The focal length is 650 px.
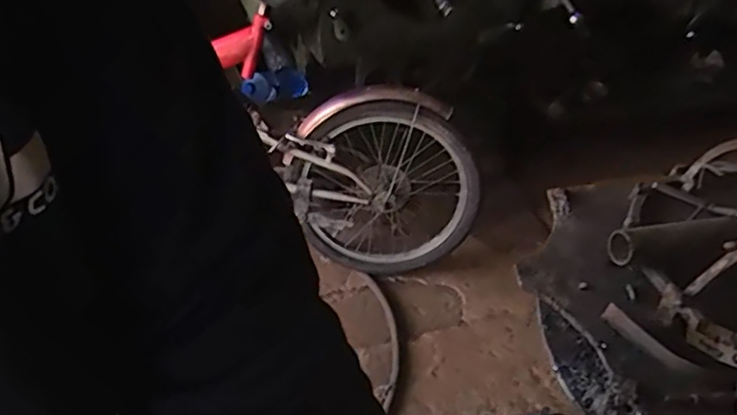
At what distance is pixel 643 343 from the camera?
21.33 inches

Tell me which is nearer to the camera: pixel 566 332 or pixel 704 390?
pixel 704 390

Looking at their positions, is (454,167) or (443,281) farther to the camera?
(443,281)

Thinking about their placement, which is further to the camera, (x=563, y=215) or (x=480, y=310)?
(x=480, y=310)

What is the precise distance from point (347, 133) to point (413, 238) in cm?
33.6

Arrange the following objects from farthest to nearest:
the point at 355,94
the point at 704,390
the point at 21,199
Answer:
the point at 355,94 → the point at 704,390 → the point at 21,199

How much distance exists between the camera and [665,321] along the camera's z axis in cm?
57.0

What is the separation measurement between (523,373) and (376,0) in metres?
0.948

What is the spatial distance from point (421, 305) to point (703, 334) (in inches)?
46.94

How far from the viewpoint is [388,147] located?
159.2cm

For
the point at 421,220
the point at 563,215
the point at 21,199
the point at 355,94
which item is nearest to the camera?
the point at 21,199

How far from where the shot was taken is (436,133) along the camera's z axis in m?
1.533

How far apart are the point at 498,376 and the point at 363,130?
0.674 meters

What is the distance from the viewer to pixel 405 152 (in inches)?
62.40

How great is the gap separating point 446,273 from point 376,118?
507 millimetres

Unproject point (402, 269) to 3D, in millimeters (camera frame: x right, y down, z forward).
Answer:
(89, 167, 1752)

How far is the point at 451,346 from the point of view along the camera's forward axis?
1.643 metres

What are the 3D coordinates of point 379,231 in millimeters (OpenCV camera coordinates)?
(26, 64, 1736)

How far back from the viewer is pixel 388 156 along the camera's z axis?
1.602 meters

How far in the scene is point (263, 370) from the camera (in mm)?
268

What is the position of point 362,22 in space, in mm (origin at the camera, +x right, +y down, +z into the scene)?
(-16, -436, 1567)

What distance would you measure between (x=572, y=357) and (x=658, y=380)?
0.223 ft

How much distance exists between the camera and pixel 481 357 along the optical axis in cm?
159.9
